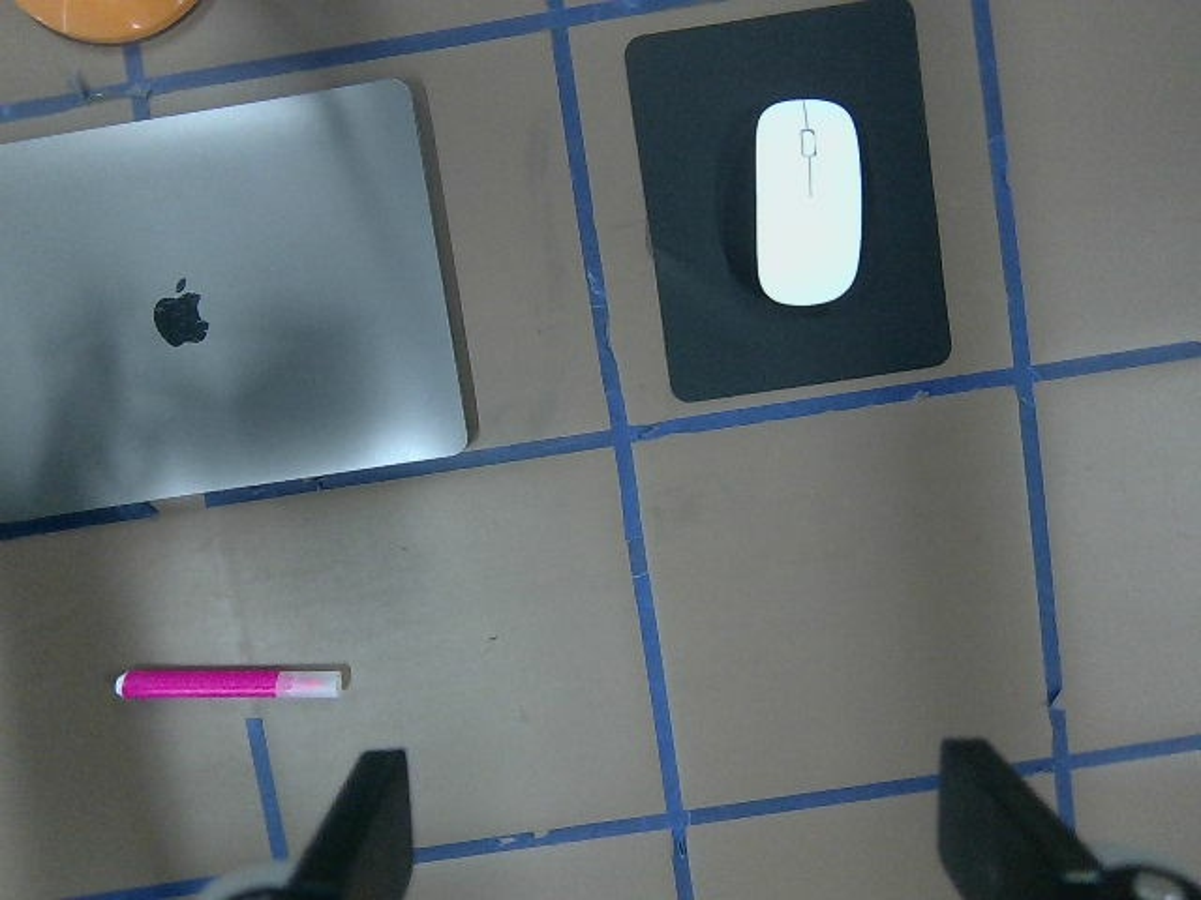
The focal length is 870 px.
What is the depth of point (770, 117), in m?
0.47
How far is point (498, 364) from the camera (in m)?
0.50
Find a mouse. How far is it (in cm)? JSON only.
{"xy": [809, 205], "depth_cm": 47.3}
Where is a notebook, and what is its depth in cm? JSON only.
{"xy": [226, 319], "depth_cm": 49.4}
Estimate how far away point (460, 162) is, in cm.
48.9
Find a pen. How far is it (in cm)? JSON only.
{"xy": [229, 683], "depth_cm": 51.2}
